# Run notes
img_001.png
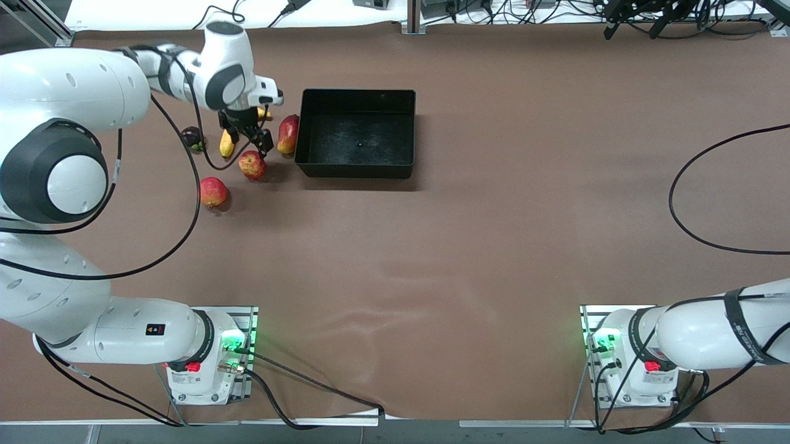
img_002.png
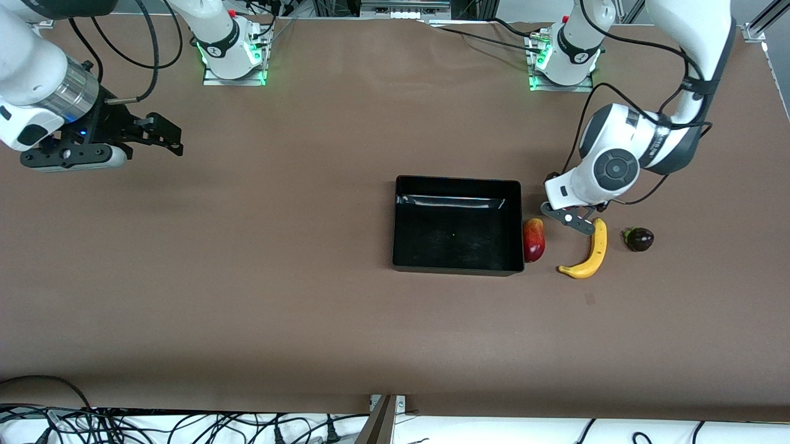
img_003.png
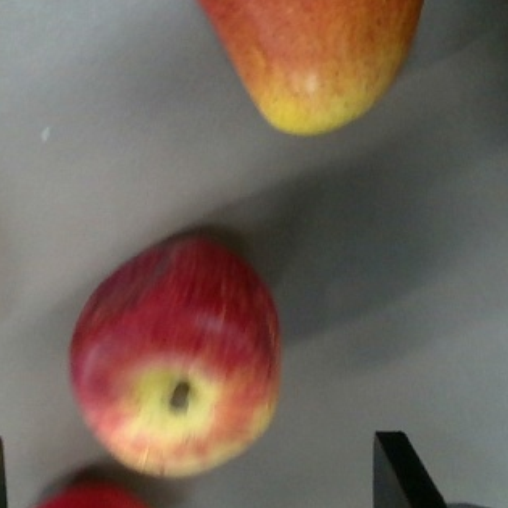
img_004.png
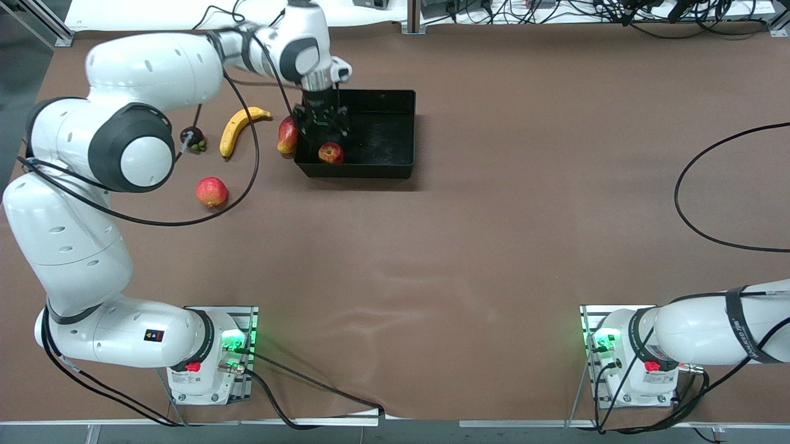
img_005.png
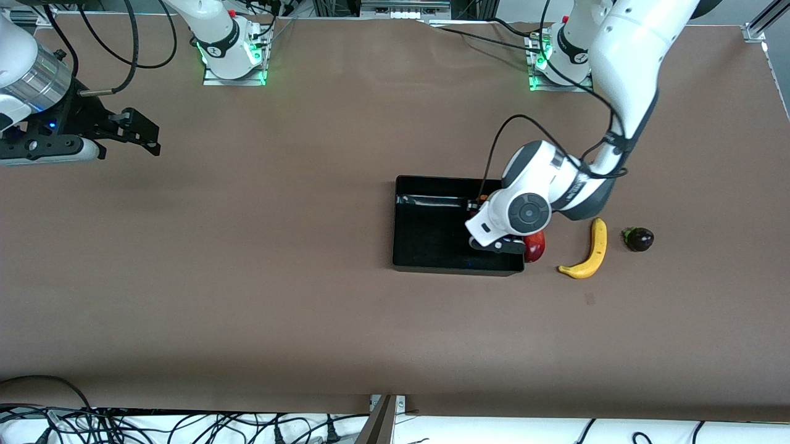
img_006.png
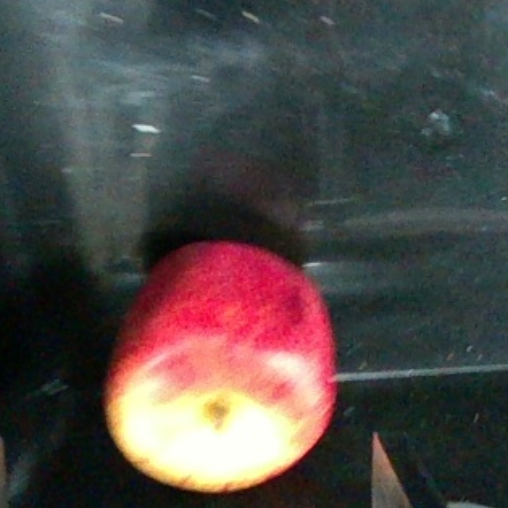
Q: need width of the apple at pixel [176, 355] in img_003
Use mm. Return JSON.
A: {"answer_mm": 69}
